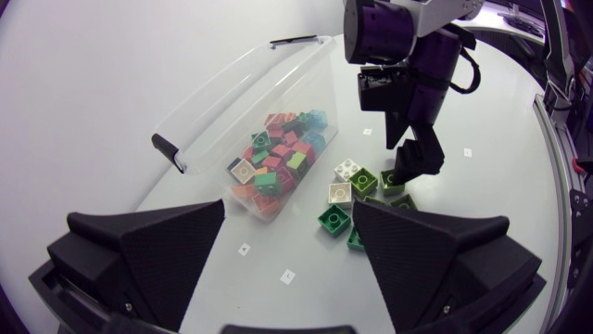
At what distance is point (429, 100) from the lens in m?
0.177

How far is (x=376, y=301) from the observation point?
181mm

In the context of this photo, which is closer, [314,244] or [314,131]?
[314,244]

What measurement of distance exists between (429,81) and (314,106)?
0.573 feet

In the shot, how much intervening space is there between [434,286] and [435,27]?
0.191 m

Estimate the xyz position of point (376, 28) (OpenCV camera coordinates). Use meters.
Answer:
(0.074, -0.102, 0.142)

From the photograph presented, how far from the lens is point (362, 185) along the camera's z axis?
0.915 feet

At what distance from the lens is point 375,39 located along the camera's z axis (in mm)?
149

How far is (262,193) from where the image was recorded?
0.274 meters

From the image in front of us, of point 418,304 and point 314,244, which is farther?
point 314,244

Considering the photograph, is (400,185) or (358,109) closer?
(400,185)

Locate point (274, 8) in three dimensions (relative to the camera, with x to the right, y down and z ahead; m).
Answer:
(-0.054, -0.591, 0.728)

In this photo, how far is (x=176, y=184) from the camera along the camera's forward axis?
0.467m

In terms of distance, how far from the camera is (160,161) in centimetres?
51.8

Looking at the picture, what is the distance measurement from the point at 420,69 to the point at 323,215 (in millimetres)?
212

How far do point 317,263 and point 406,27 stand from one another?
0.280 meters

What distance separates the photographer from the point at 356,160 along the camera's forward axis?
337 millimetres
